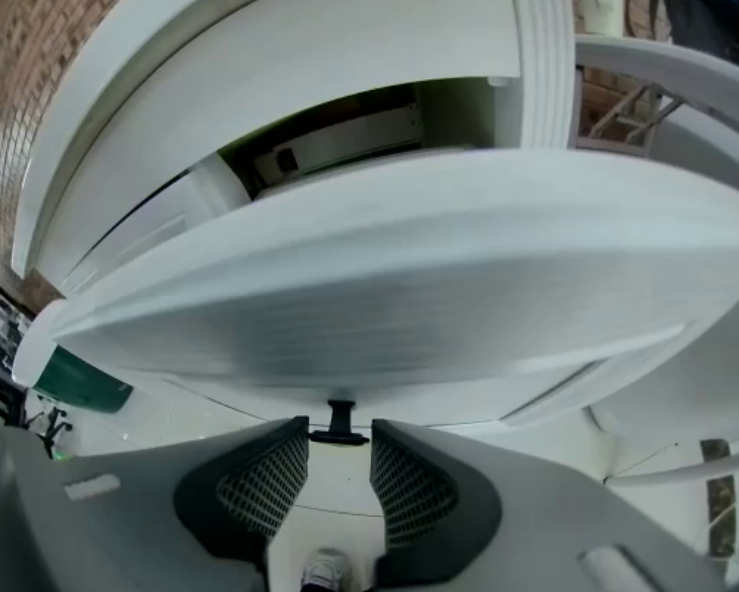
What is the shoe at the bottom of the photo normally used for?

It is worn to protect and support a person's foot.

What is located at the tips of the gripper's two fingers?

A small black handle.

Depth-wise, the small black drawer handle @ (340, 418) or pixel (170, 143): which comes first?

The small black drawer handle @ (340, 418)

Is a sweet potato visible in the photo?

No, none is visible.

